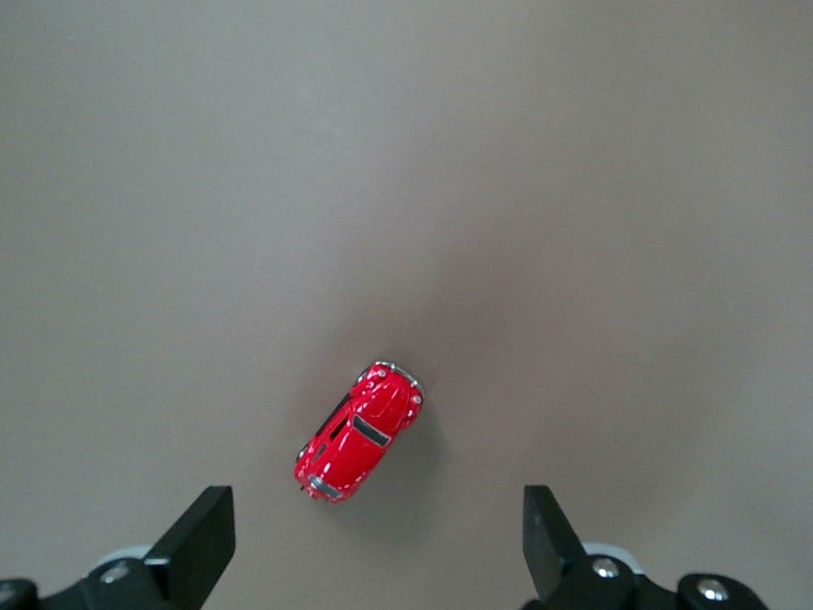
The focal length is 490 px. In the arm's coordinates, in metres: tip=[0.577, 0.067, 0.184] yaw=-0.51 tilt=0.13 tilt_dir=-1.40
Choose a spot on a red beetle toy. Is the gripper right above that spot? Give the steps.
Red beetle toy: pixel (379, 407)
Where the gripper would land: (373, 347)
Offset right in the picture ≈ 0.002 m
Offset up in the picture ≈ -0.031 m
Picture right, in the arm's axes = (cos(yaw), sin(yaw)) = (cos(-0.51), sin(-0.51)) = (0.873, -0.488)
Picture up, in the arm's axes = (-sin(yaw), cos(yaw)) = (0.488, 0.873)
Move = offset right × picture right + offset up × picture up = 0.002 × (0.873, -0.488) + (-0.031) × (0.488, 0.873) = (-0.013, -0.028) m
Goal = tip + move = (0.577, 0.067) + (-0.013, -0.028) = (0.564, 0.039) m
Distance to move = √((-0.013)² + (-0.028)²) = 0.031 m
Lined up (within 0.02 m)? 0.031 ≥ 0.02, so no
